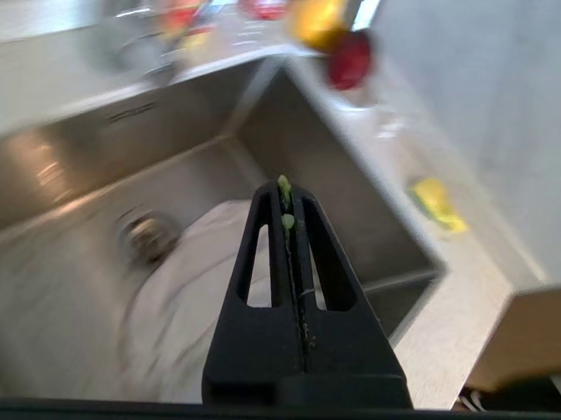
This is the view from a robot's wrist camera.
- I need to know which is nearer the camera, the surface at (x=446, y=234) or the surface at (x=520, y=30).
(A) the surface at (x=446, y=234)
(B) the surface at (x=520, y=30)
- (B) the surface at (x=520, y=30)
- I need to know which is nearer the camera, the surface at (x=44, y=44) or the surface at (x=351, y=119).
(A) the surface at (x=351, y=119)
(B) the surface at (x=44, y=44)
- (B) the surface at (x=44, y=44)
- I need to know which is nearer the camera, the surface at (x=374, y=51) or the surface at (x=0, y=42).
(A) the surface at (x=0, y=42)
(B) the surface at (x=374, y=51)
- (A) the surface at (x=0, y=42)
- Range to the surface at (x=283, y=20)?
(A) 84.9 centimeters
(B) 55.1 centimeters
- (B) 55.1 centimeters
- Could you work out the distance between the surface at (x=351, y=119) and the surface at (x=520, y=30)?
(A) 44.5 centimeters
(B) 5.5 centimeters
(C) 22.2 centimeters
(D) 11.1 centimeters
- (C) 22.2 centimeters
